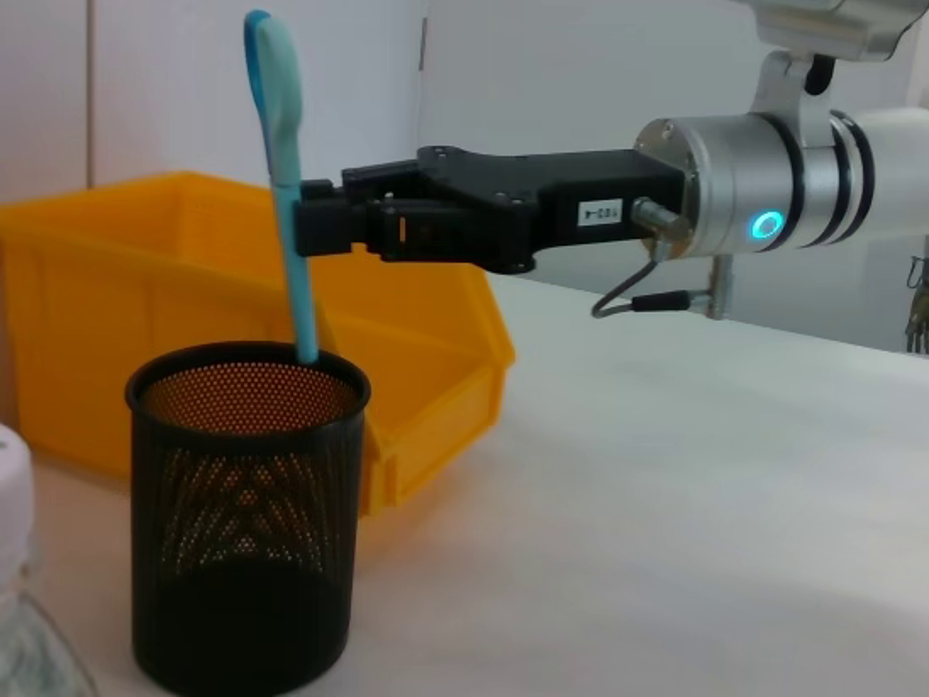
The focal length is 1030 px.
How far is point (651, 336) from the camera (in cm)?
76.7
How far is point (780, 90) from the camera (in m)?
0.383
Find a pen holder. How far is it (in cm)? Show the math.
Location: (246, 545)
Endpoints: (131, 518), (358, 518)
Size in pixels = 358 - 131 = 227 px
Physical size: about 7.6 cm
Distance = focal length * physical size / size in pixels = 1030 * 7.6 / 227 = 34.5 cm
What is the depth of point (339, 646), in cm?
38.7
